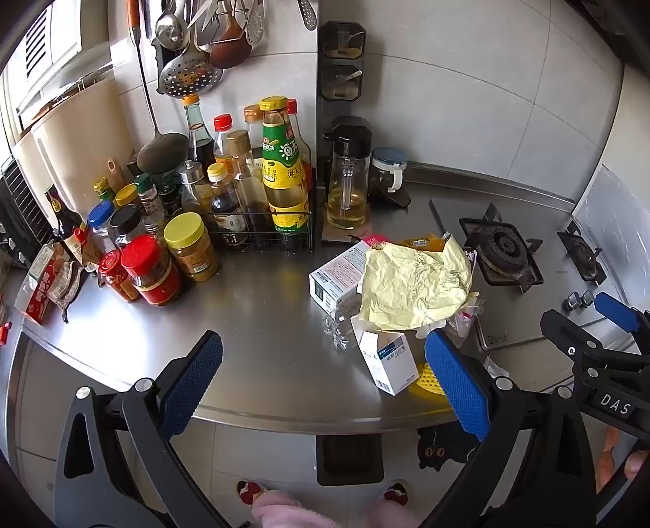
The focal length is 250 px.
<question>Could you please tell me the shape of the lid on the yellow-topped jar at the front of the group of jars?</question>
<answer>Round</answer>
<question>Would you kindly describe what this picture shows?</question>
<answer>A fisheye view of a kitchen with a metal counter holding bottles, jars, small boxes and a crumpled pale yellow sheet beside a gas stove, with black gripper arms with blue pads reaching in from the sides.</answer>
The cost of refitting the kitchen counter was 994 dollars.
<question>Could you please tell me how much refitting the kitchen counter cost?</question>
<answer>994 dollars</answer>
<question>Depth reading at the steel counter at column 252, row 325? I need it in centimeters.</question>
<answer>Approx. 36.6 centimeters</answer>
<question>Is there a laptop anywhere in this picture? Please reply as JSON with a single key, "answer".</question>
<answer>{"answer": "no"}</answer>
